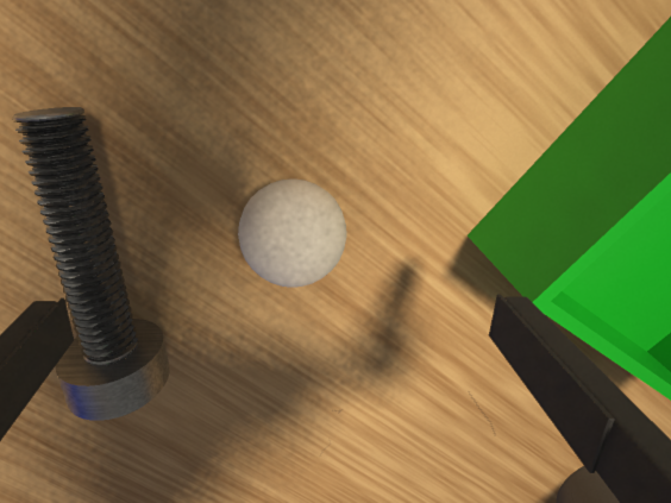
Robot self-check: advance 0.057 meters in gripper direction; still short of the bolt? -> no
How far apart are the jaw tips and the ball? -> 0.027 meters
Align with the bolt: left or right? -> left
